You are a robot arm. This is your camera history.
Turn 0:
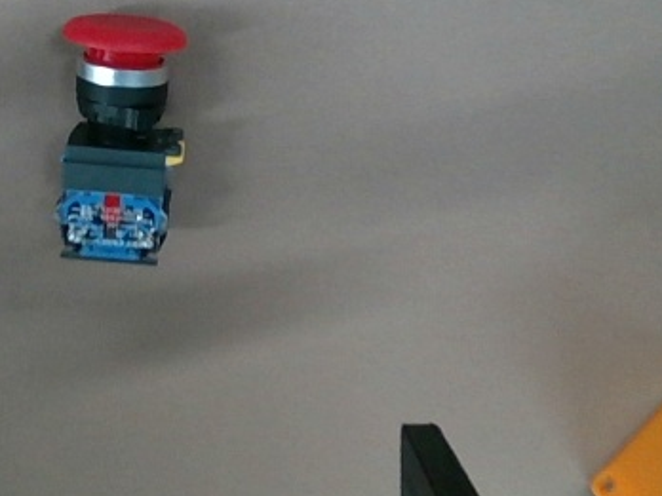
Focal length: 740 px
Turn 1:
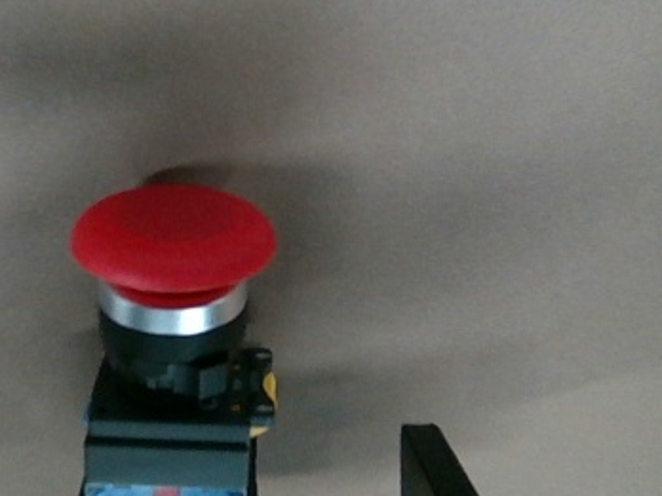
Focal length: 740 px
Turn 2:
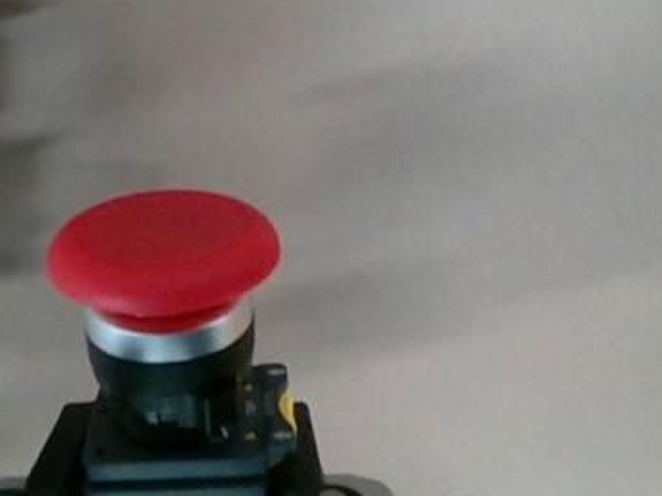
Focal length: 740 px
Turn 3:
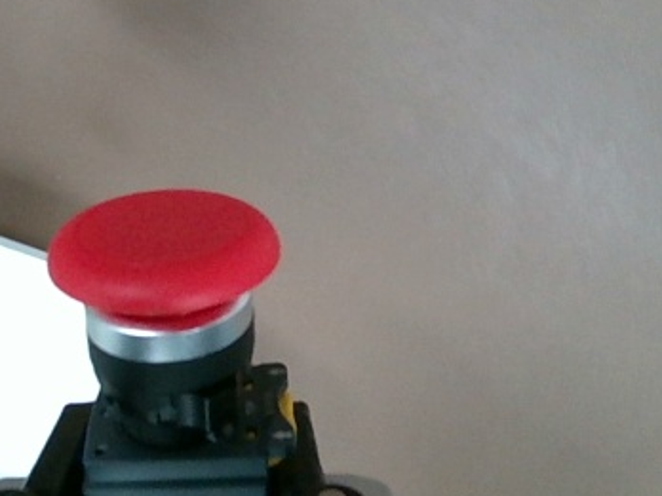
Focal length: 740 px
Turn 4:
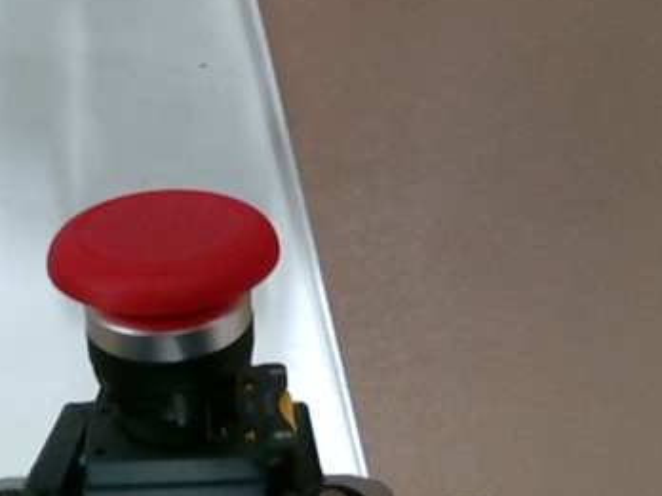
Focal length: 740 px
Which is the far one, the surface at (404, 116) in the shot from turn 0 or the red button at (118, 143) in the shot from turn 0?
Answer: the surface at (404, 116) in the shot from turn 0
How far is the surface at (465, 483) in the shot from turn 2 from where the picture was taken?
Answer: 0.248 m
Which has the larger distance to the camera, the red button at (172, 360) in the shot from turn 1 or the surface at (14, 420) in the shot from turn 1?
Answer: the surface at (14, 420) in the shot from turn 1
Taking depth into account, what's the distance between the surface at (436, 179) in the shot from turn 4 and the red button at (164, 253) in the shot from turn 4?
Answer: 0.240 m
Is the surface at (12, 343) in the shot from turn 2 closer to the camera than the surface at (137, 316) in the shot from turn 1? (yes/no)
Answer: no
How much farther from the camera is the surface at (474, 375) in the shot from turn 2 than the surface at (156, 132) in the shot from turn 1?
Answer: 0.077 m
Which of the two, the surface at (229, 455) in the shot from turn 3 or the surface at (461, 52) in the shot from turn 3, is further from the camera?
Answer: the surface at (461, 52) in the shot from turn 3
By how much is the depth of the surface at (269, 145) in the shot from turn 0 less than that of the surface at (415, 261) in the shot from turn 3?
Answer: 0.260 m
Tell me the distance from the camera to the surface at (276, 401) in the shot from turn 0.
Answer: 0.303 m
